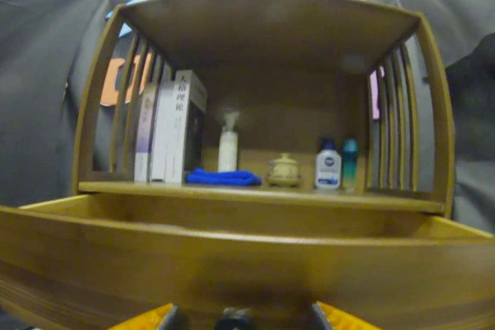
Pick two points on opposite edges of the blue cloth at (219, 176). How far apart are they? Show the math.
Actual span ≈ 14.4 cm
Endpoints: (187, 176), (259, 178)
Span in pixels = sqrt((259 - 187)^2 + (178 - 176)^2) = 72 px
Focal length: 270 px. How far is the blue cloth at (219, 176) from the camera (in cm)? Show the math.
Distance from the camera = focal length * actual span / span in pixels = 270 * 14.4 / 72 = 54.0 cm
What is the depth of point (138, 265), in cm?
14.7
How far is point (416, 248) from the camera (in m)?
0.135
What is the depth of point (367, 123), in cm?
60.8
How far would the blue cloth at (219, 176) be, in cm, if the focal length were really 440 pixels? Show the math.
Distance from the camera = focal length * actual span / span in pixels = 440 * 14.4 / 72 = 88.0 cm
